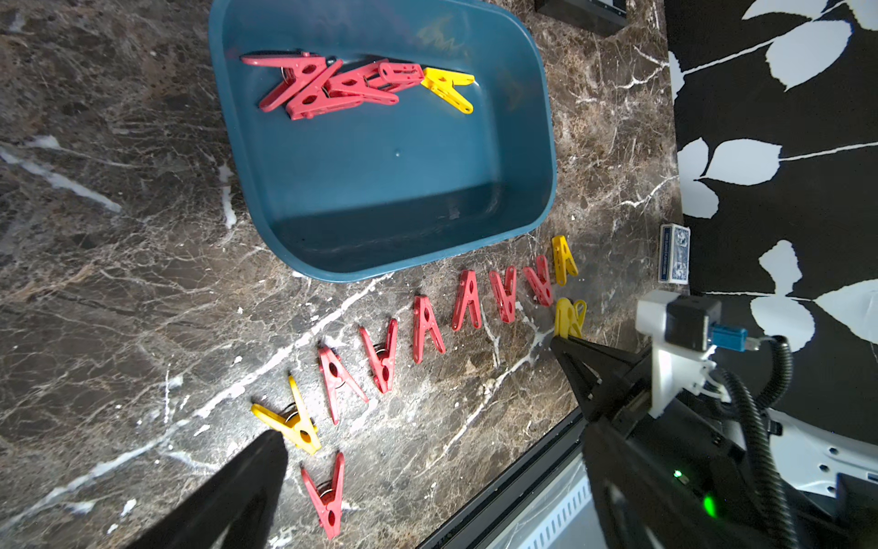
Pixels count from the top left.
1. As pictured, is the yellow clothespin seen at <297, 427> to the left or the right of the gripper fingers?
left
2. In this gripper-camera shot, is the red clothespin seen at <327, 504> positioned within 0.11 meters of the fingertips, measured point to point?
no
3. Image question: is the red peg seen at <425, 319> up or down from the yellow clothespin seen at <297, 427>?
up
